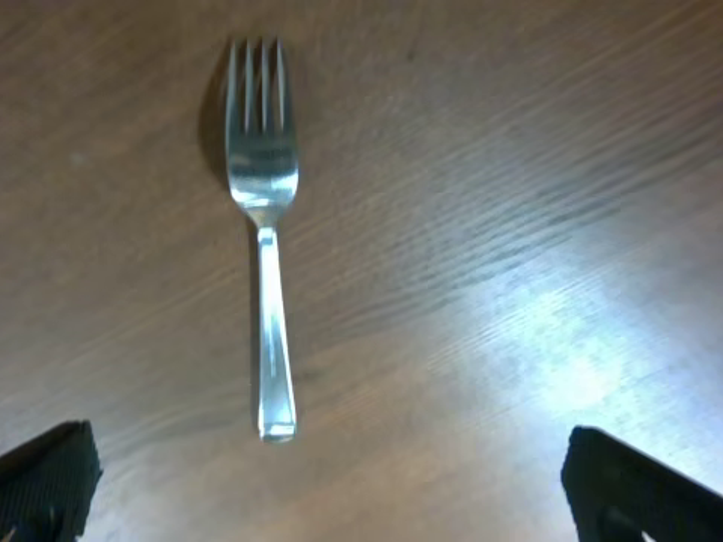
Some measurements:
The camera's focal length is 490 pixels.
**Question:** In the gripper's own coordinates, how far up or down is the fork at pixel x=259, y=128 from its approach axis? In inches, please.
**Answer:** 1.7 up

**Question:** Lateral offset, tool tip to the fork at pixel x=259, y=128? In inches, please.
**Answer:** 1.0 left

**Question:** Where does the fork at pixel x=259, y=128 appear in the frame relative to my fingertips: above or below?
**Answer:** above

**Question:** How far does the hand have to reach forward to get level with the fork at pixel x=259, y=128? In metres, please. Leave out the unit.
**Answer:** 0.122

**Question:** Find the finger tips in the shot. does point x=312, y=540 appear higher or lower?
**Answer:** lower

